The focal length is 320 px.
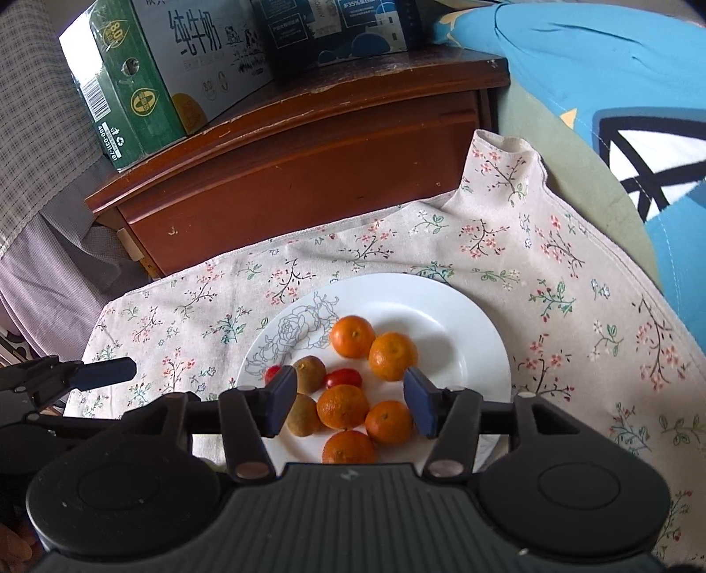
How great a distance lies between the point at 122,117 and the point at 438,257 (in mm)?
357

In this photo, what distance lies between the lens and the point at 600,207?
16.4cm

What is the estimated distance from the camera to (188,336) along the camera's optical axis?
0.325 metres

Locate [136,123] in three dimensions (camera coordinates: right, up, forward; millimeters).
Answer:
(-215, 175, 248)

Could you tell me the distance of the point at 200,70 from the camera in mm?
273

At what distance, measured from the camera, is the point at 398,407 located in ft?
0.624

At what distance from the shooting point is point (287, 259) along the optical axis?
34.7 centimetres

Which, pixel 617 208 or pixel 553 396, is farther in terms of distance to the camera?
pixel 553 396

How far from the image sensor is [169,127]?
0.840ft

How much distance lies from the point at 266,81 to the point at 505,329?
514 mm

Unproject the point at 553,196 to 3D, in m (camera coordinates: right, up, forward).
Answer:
(0.145, 0.070, 0.191)

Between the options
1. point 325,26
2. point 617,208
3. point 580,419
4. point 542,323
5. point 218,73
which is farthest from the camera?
point 325,26

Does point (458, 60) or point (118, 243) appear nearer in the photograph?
point (458, 60)

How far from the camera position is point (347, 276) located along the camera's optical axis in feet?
1.012

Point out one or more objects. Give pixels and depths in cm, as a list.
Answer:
- wooden cabinet (287,146): 29.8 cm
- green carton (146,74): 21.3 cm
- floral cloth (551,264): 24.2 cm
- white plate (467,318): 24.0 cm

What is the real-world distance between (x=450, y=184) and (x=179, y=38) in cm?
34.3

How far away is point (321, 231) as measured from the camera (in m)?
0.371

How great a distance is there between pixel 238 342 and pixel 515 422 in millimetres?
273
